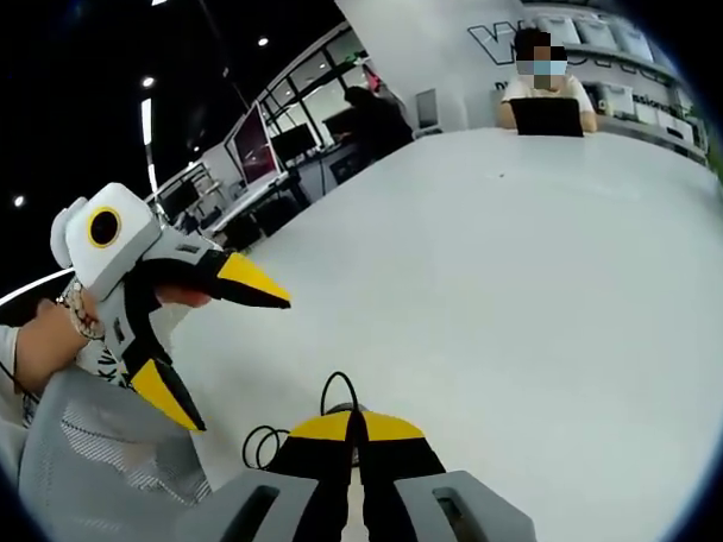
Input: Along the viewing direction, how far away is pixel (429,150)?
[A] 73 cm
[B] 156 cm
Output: [A]
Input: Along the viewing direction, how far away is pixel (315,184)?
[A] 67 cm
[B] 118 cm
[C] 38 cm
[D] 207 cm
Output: [D]
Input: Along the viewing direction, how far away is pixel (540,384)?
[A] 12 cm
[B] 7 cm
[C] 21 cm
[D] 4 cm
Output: [A]
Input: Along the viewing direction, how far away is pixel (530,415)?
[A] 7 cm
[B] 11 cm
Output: [B]
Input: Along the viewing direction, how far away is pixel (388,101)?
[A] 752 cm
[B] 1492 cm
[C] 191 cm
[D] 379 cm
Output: [C]
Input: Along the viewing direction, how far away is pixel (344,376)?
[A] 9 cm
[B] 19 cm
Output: [B]
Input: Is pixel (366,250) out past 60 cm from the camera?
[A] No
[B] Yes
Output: [A]
